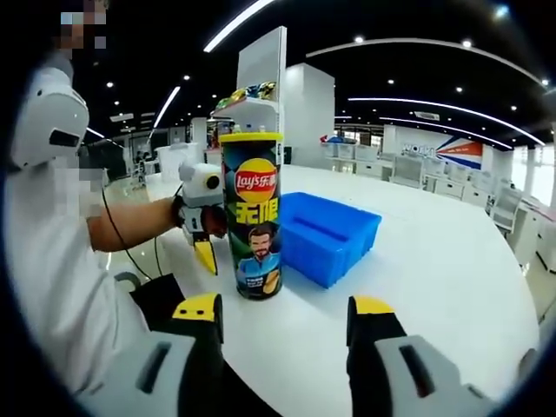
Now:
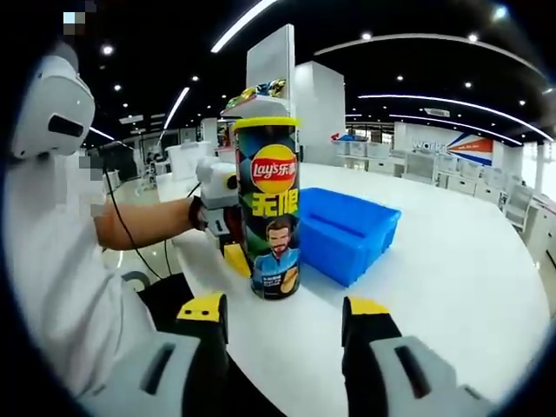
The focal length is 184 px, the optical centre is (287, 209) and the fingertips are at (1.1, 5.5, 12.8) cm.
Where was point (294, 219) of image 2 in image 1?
[275, 226]
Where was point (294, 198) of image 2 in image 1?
[274, 207]
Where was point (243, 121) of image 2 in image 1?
[228, 135]
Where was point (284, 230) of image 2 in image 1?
[265, 236]
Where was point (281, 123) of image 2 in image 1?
[263, 138]
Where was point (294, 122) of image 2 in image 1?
[275, 137]
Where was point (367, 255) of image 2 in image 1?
[347, 259]
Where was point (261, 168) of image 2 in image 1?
[244, 180]
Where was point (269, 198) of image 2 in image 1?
[251, 207]
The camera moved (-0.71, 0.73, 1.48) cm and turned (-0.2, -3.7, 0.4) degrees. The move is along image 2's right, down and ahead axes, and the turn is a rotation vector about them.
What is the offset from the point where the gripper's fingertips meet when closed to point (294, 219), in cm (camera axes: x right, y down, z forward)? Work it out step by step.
In image 1: (275, 226)
Lens distortion: small
Corrected for the turn = (275, 226) rotated by (0.2, 3.7, -0.4) degrees = (287, 225)
Shift in x = 287 − 294 = -7 px, too small to triangulate
Depth by eye ≈ 18.7 cm
Right of the camera = (x − centre x) × depth / focal length = (294 − 287) × 18.7 / 184 = 0.7 cm
Down from the camera = (y − centre y) × depth / focal length = (219 − 209) × 18.7 / 184 = 1.0 cm
From the fingertips = (right, down, depth) − fingertips = (0.7, 1.0, 18.7) − (1.1, 5.5, 12.8) = (-0.4, -4.5, 5.9) cm
Would closing now pinch that exact spot? no
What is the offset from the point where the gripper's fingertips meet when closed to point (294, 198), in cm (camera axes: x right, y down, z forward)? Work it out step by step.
In image 1: (274, 207)
Lens distortion: small
Corrected for the turn = (274, 207) rotated by (0.2, 3.7, -0.4) degrees = (286, 206)
Shift in x = 286 − 294 = -8 px, too small to triangulate
Depth by eye ≈ 17.8 cm
Right of the camera = (x − centre x) × depth / focal length = (294 − 287) × 17.8 / 184 = 0.7 cm
Down from the camera = (y − centre y) × depth / focal length = (198 − 209) × 17.8 / 184 = -1.1 cm
From the fingertips = (right, down, depth) − fingertips = (0.7, -1.1, 17.8) − (1.1, 5.5, 12.8) = (-0.4, -6.6, 5.0) cm
Would closing now pinch that exact spot? no
